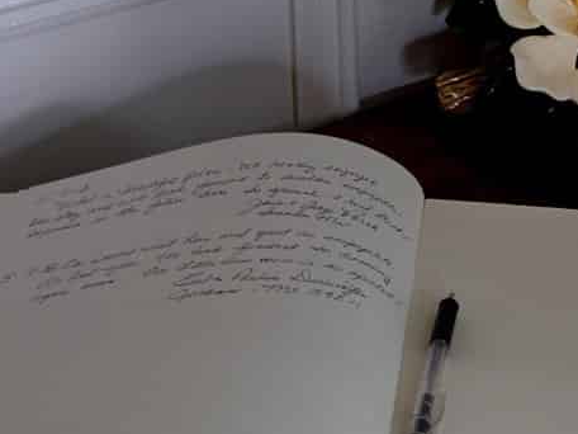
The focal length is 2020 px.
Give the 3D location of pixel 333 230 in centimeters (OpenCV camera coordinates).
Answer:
(2, 1, 84)

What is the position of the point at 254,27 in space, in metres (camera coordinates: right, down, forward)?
(-0.02, -0.10, 1.03)

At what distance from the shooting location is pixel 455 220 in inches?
35.6

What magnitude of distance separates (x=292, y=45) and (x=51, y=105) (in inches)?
5.2

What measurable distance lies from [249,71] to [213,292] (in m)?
0.26

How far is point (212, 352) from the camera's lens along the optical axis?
0.77 meters

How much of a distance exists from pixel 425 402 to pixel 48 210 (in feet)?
0.68

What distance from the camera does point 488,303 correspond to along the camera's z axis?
2.77 feet

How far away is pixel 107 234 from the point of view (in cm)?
86

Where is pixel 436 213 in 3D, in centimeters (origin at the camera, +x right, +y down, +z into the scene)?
(7, 0, 91)

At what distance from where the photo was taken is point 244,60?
103 centimetres

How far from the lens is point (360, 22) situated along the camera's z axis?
1.05 meters

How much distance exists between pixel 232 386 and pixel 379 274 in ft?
0.34

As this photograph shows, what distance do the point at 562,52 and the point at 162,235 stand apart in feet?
0.71

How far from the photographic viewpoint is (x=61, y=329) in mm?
801

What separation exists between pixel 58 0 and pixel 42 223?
0.45ft

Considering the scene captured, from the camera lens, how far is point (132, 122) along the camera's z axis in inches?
40.0

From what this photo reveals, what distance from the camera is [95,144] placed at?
3.32ft
